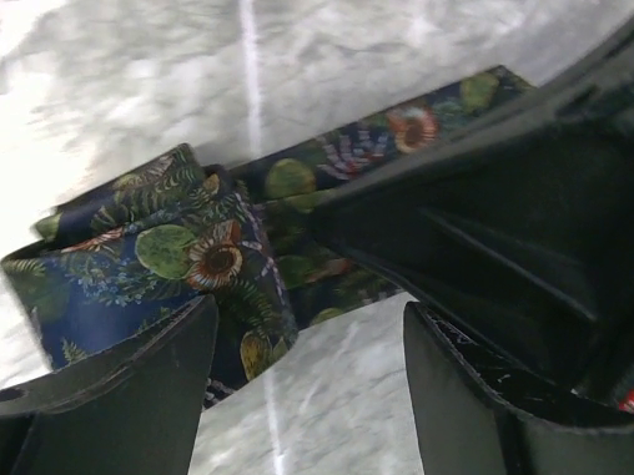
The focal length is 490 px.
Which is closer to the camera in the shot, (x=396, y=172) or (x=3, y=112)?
(x=396, y=172)

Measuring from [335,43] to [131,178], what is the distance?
0.314ft

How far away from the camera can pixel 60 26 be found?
168 mm

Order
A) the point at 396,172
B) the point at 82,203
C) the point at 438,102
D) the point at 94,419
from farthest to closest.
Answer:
the point at 438,102
the point at 82,203
the point at 396,172
the point at 94,419

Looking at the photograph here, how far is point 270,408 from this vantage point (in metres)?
0.206

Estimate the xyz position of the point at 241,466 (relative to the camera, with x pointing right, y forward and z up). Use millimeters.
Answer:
(-32, 207, -99)

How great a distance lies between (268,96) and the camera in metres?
0.188

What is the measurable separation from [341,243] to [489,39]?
0.130 m

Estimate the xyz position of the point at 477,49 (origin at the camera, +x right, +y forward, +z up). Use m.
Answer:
(0.068, 0.207, 0.080)

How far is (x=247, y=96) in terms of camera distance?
0.612ft

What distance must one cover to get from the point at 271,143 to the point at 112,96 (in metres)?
0.059

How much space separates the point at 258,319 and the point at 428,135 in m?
0.105

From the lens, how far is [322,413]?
213mm

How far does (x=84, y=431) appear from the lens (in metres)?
0.072

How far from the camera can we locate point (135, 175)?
0.493 feet

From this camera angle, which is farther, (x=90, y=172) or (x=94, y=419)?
(x=90, y=172)

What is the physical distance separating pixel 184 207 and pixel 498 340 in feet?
0.303

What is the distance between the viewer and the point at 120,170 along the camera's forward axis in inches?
7.03

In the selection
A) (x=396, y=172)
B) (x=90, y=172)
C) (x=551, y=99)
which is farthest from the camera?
(x=90, y=172)

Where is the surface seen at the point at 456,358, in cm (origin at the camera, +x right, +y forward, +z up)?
(2.8, 9.6, -2.4)

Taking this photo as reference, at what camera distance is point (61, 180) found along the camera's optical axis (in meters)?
0.174

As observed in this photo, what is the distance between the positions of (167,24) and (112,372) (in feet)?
0.441

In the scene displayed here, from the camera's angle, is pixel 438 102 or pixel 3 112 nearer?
pixel 3 112
